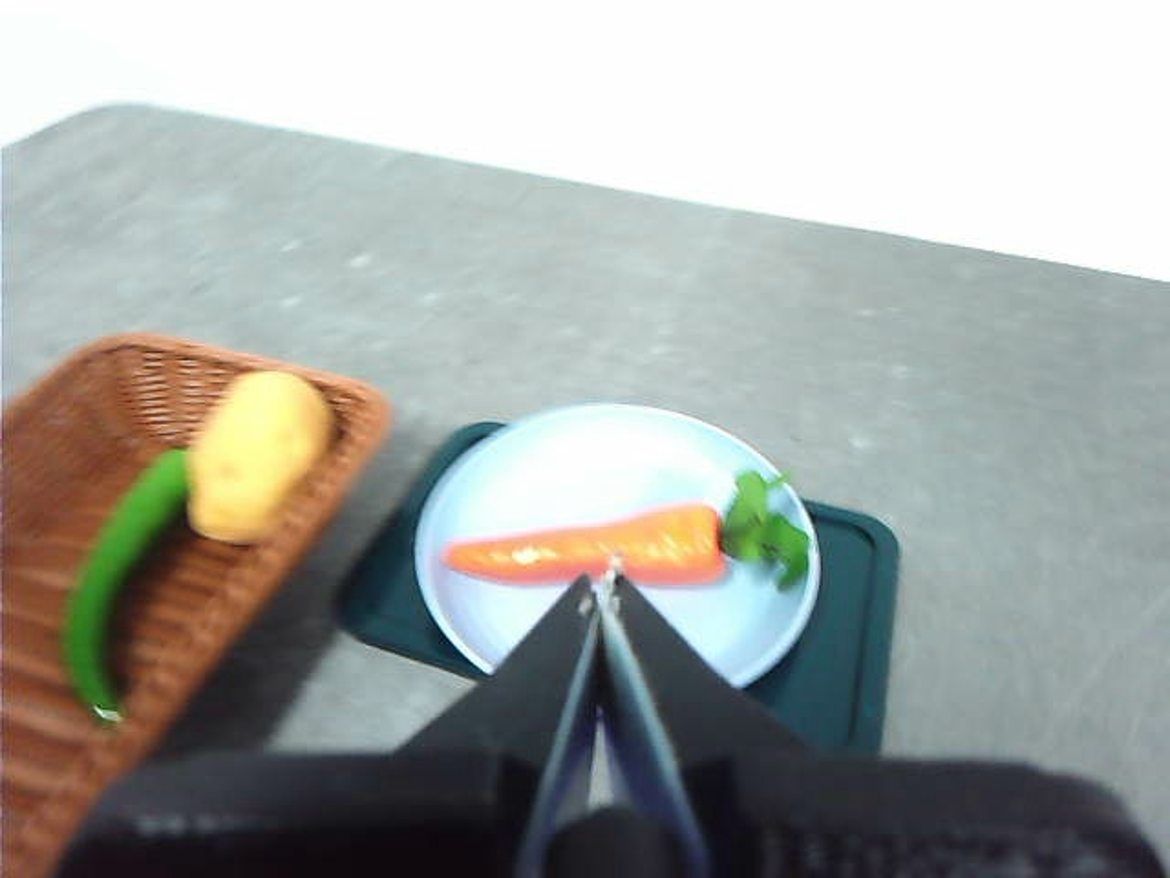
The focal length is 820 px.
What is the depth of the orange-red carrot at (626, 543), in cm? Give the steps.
Real size: about 13.1 cm
Edge pixels: (456, 543), (719, 543)
Size in pixels = 719 - 456 = 263 px
Distance = focal length * real size / size in pixels = 820 * 13.1 / 263 = 40.8 cm
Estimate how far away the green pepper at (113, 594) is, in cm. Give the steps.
Real size: about 11.9 cm
Edge pixels: (82, 701), (153, 460)
Size in pixels = sqrt((153 - 82)^2 + (701 - 460)^2) = 251 px
Distance = focal length * real size / size in pixels = 820 * 11.9 / 251 = 38.9 cm
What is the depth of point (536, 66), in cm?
72.1
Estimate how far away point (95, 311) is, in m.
0.606
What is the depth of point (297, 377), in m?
0.434
